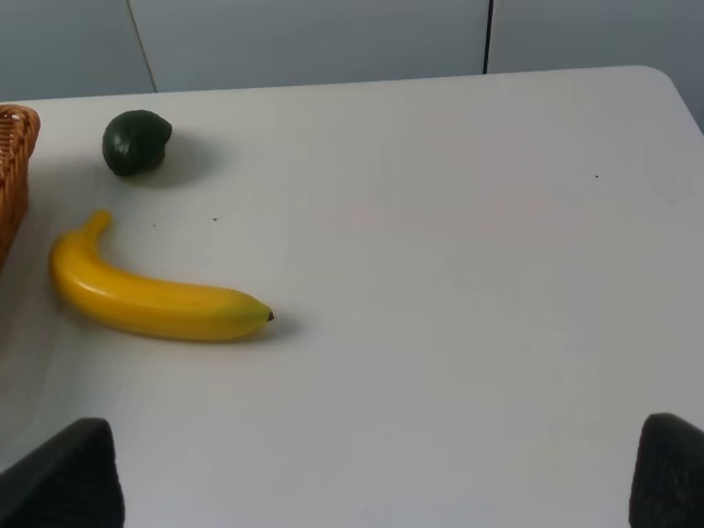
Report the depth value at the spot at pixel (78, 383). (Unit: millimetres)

430 millimeters

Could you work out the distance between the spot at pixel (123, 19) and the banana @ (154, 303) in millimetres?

407 millimeters

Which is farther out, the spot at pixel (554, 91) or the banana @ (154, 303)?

the spot at pixel (554, 91)

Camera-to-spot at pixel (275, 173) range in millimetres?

556 millimeters

